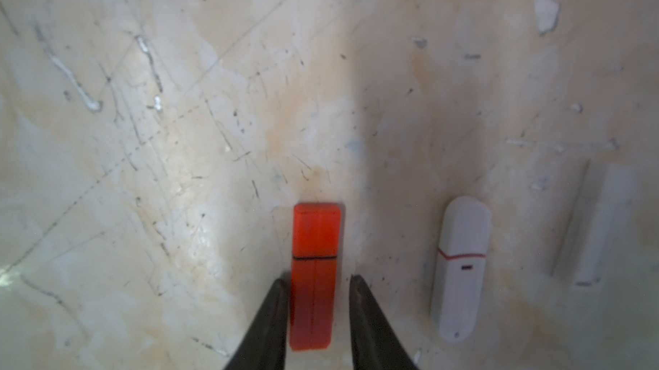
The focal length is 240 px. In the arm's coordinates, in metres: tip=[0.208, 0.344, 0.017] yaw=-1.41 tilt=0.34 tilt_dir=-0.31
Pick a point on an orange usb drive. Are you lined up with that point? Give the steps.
Orange usb drive: pixel (314, 277)
Going straight down, the gripper lands at: (319, 292)
Offset right in the image ≈ -0.002 m
Offset up in the image ≈ 0.007 m
Image right, in the arm's axes = (cos(yaw), sin(yaw)) = (cos(-1.41), sin(-1.41)) = (0.160, -0.987)
Image up, in the arm's axes = (-sin(yaw), cos(yaw)) = (0.987, 0.160)
Move = offset right × image right + offset up × image up = -0.002 × (0.160, -0.987) + 0.007 × (0.987, 0.160) = (0.007, 0.003) m
New position = tip + move = (0.208, 0.344) + (0.007, 0.003) = (0.215, 0.347) m
Distance to move = √(0.007² + 0.003²) = 0.008 m
Lined up (within 0.02 m)? 0.008 < 0.02, so yes
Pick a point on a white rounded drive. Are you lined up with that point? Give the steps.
White rounded drive: pixel (460, 266)
Going straight down, the gripper lands at: (319, 292)
Offset right in the image ≈ 0.058 m
Offset up in the image ≈ 0.007 m
Image right, in the arm's axes = (cos(yaw), sin(yaw)) = (cos(-1.41), sin(-1.41)) = (0.160, -0.987)
Image up, in the arm's axes = (-sin(yaw), cos(yaw)) = (0.987, 0.160)
Move = offset right × image right + offset up × image up = 0.058 × (0.160, -0.987) + 0.007 × (0.987, 0.160) = (0.016, -0.056) m
New position = tip + move = (0.208, 0.344) + (0.016, -0.056) = (0.224, 0.288) m
Distance to move = √(0.016² + (-0.056)²) = 0.058 m
Lined up (within 0.02 m)? 0.058 ≥ 0.02, so no
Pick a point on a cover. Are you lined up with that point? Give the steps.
Cover: pixel (317, 231)
Going straight down, the gripper lands at: (319, 292)
Offset right in the image ≈ -0.001 m
Offset up in the image ≈ 0.025 m
Image right, in the arm's axes = (cos(yaw), sin(yaw)) = (cos(-1.41), sin(-1.41)) = (0.160, -0.987)
Image up, in the arm's axes = (-sin(yaw), cos(yaw)) = (0.987, 0.160)
Move = offset right × image right + offset up × image up = -0.001 × (0.160, -0.987) + 0.025 × (0.987, 0.160) = (0.025, 0.005) m
New position = tip + move = (0.208, 0.344) + (0.025, 0.005) = (0.233, 0.349) m
Distance to move = √(0.025² + 0.005²) = 0.025 m
Lined up (within 0.02 m)? 0.025 ≥ 0.02, so no
